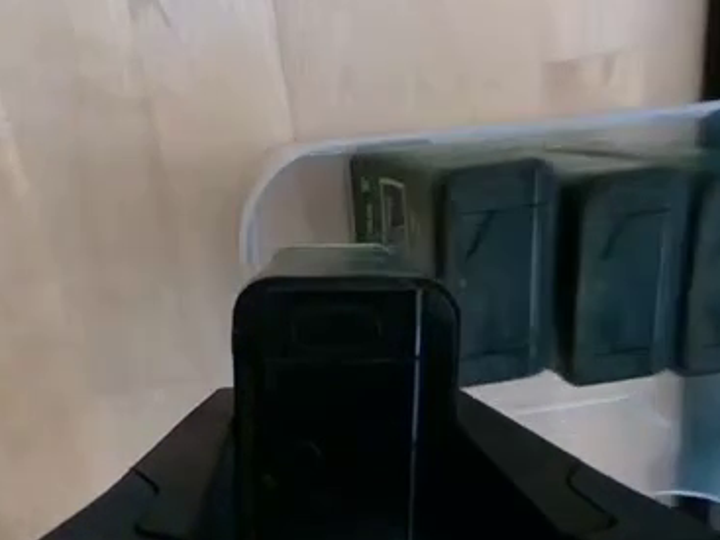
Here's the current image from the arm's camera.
In this picture, how far from the camera is the spot at x=126, y=460? 24.1 cm
Pick the farther one: the spot at x=509, y=431 or the spot at x=38, y=332. the spot at x=38, y=332
Can you tell how far the spot at x=709, y=458 is from the camera? 30.6 cm
What's the distance to the spot at x=615, y=108 from the camera position? 25.7 cm
